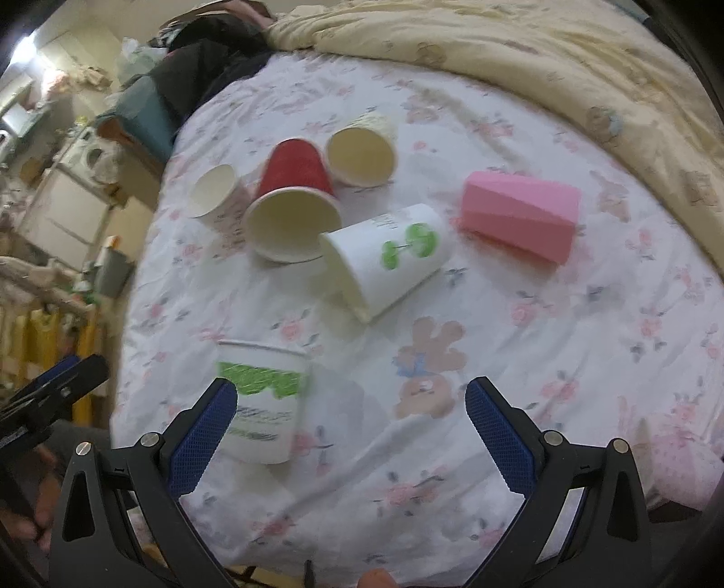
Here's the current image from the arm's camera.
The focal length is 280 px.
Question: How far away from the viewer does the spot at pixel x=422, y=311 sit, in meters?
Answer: About 0.211 m.

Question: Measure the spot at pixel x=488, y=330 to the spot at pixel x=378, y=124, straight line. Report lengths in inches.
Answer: About 8.4 in.

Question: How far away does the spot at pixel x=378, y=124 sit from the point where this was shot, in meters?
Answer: About 0.233 m.

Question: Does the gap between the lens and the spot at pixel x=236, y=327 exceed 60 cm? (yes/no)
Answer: No.

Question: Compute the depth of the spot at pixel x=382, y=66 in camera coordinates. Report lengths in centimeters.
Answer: About 37.5 cm.

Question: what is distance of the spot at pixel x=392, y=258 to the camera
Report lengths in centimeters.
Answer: About 17.4 cm.

